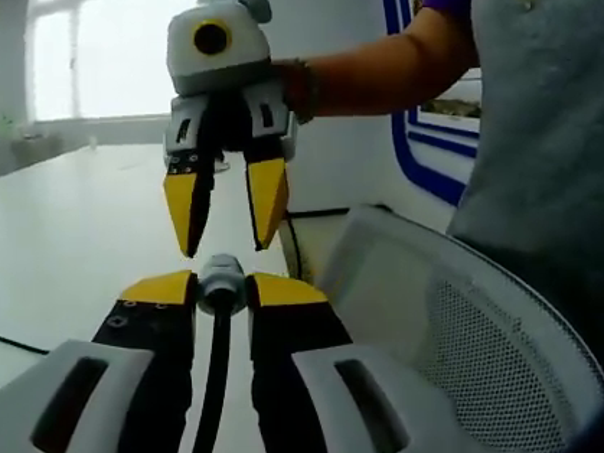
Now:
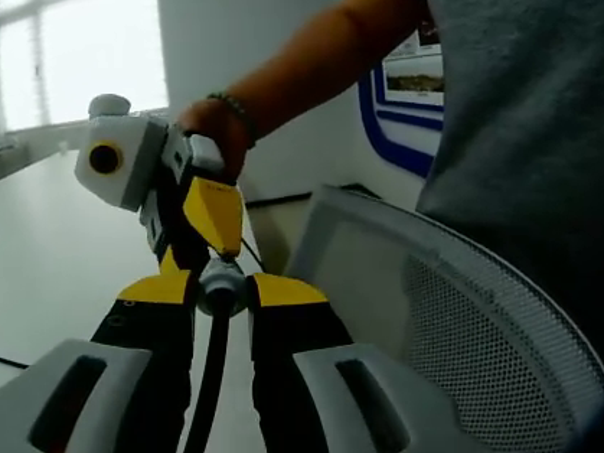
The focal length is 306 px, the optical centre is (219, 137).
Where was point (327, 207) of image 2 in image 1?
[361, 225]
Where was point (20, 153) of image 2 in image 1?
[49, 143]
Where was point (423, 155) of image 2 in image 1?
[452, 181]
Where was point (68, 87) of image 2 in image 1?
[101, 82]
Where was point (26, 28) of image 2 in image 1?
[64, 20]
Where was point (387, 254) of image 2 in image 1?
[414, 273]
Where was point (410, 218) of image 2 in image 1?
[438, 239]
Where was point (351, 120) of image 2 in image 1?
[381, 139]
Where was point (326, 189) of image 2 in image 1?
[363, 208]
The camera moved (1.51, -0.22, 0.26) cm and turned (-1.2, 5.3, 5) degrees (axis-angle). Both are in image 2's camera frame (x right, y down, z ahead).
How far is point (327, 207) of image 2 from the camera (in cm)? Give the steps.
Same point in image 1: (361, 225)
Lens distortion: too large to triangulate
Depth by eye ≈ 33.6 cm
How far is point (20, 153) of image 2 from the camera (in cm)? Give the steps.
Same point in image 1: (49, 143)
Lens distortion: too large to triangulate
Depth by eye ≈ 247.5 cm
